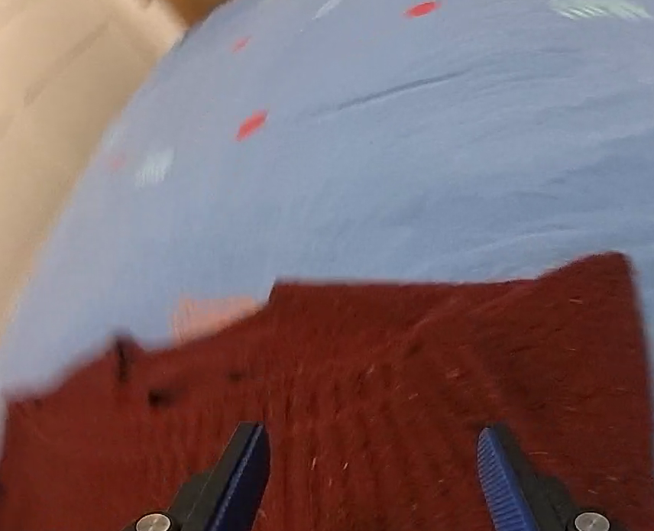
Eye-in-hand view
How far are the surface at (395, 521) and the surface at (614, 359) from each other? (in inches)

3.8 in

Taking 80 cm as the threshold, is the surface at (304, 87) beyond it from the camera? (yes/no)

no

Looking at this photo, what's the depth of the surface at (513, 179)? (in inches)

10.3 in

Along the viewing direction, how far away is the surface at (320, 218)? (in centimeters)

33.4 cm

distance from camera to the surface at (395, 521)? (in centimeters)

15.0 cm

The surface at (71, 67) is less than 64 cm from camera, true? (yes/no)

no

